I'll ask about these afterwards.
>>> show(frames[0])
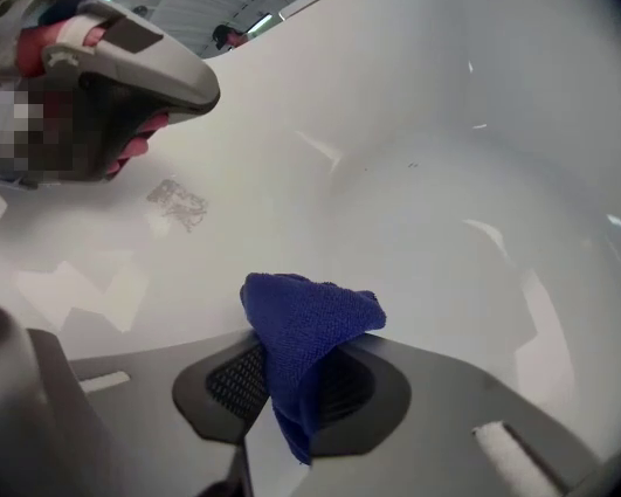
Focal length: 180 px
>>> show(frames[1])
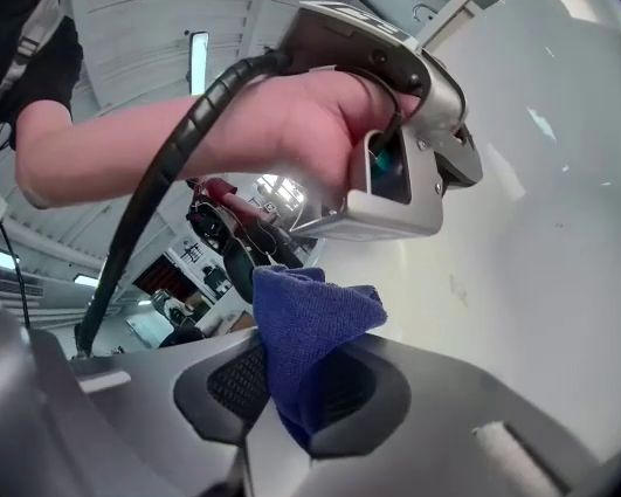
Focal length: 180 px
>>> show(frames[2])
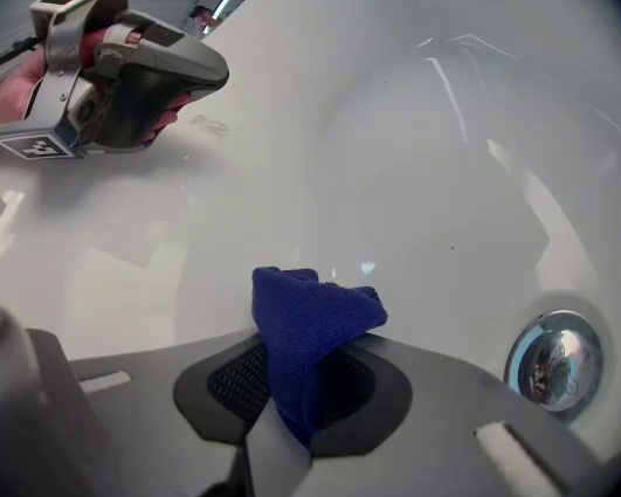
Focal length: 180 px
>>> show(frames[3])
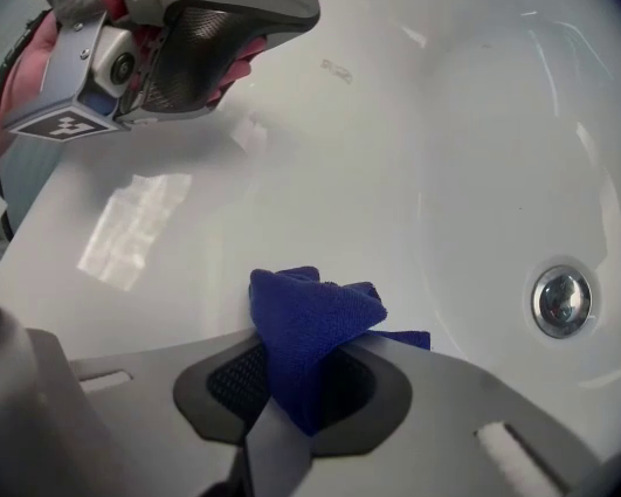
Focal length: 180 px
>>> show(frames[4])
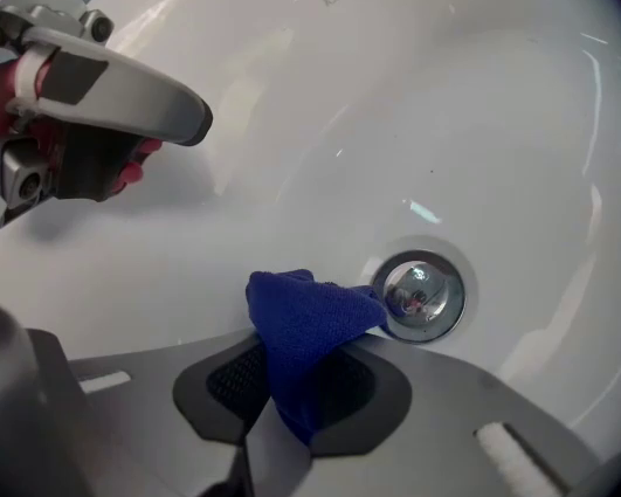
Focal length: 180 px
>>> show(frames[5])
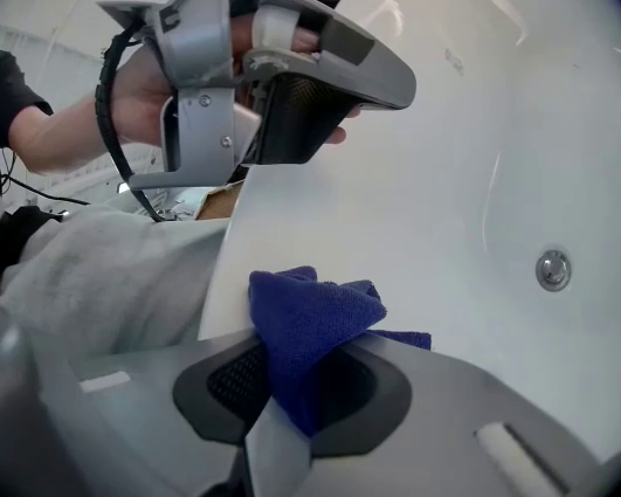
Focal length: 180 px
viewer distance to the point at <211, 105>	6.5 cm
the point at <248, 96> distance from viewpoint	8.6 cm
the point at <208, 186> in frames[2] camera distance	19.0 cm
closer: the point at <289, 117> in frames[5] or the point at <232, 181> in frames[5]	the point at <289, 117> in frames[5]
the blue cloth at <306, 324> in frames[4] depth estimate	8.1 cm
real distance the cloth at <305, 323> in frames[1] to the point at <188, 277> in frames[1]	565.5 cm
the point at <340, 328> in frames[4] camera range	8.1 cm
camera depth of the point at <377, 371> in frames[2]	5.9 cm
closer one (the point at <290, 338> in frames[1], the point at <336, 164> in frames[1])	the point at <290, 338> in frames[1]
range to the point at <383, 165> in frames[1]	10.1 cm
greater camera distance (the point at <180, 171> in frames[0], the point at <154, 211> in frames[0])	the point at <180, 171> in frames[0]
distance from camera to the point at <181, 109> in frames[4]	4.9 cm
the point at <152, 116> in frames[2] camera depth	9.0 cm
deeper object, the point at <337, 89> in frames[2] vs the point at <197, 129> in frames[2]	the point at <337, 89> in frames[2]
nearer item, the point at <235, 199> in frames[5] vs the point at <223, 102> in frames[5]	the point at <223, 102> in frames[5]
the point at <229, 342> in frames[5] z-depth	7.7 cm
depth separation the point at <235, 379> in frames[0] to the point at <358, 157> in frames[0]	33.7 cm
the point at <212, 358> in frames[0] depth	6.1 cm
